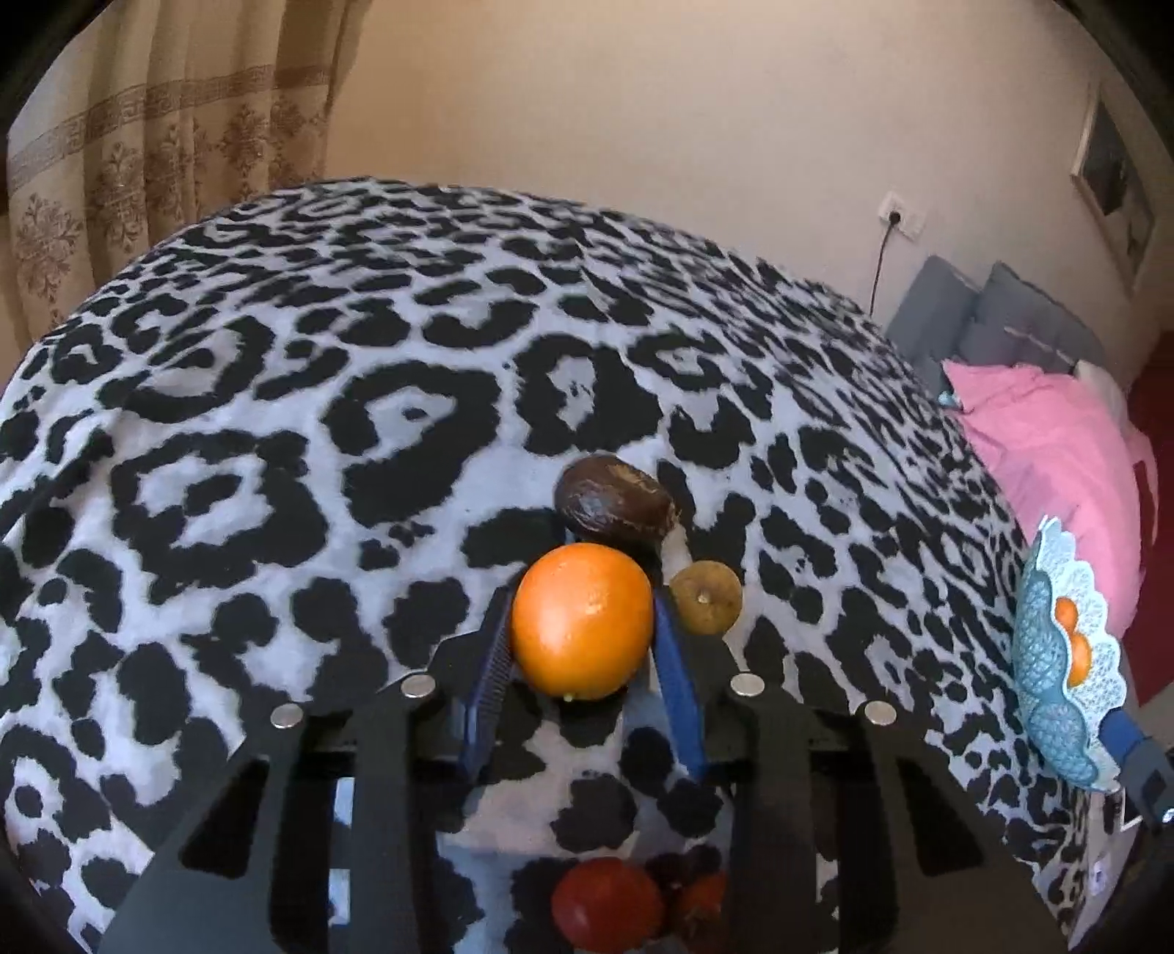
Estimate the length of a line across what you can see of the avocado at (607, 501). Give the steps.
Real size ≈ 3.8 cm
Endpoints: (561, 475), (666, 534)
Size in pixels = √((666 − 561)² + (534 − 475)²) = 120 px
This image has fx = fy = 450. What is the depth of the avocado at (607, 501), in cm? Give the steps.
Distance = focal length × real size / size in pixels = 450 × 3.8 / 120 = 14.2 cm
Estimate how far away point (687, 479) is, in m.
0.186
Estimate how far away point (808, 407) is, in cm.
24.7
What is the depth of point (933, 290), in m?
0.967
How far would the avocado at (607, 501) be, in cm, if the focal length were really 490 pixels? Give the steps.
Distance = focal length × real size / size in pixels = 490 × 3.8 / 120 = 15.5 cm
